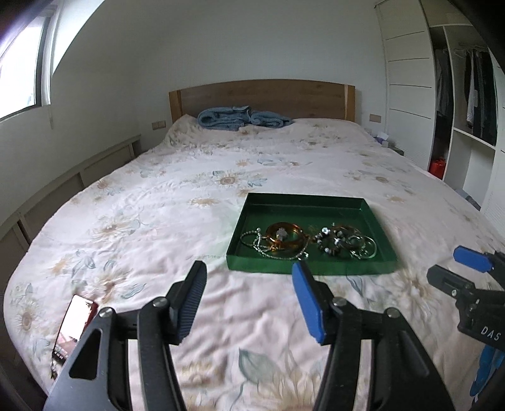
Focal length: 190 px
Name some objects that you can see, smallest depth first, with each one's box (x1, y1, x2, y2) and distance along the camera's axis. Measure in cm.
amber bangle: [265, 222, 307, 251], 37.8 cm
green tray: [227, 193, 398, 275], 44.5 cm
blue folded towel: [198, 106, 250, 131], 139.2 cm
blue folded towel: [250, 111, 293, 128], 140.8 cm

